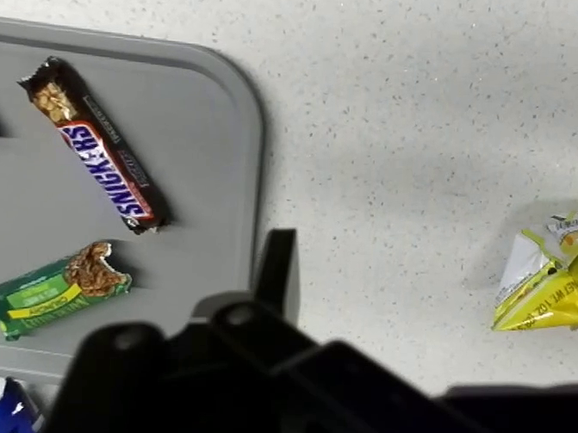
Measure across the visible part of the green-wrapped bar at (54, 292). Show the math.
Physical size ≈ 4.2 cm
Edge pixels: (44, 266), (64, 316)
Size in pixels = √((64 - 44)² + (316 - 266)²) = 54 px
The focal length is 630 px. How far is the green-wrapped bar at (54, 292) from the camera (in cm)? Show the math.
Distance from the camera = focal length · physical size / size in pixels = 630 · 4.2 / 54 = 49.0 cm
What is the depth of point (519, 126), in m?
0.433
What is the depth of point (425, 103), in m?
0.430
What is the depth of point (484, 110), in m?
0.430
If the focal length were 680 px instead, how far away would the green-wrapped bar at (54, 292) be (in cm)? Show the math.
Distance from the camera = focal length · physical size / size in pixels = 680 · 4.2 / 54 = 52.9 cm
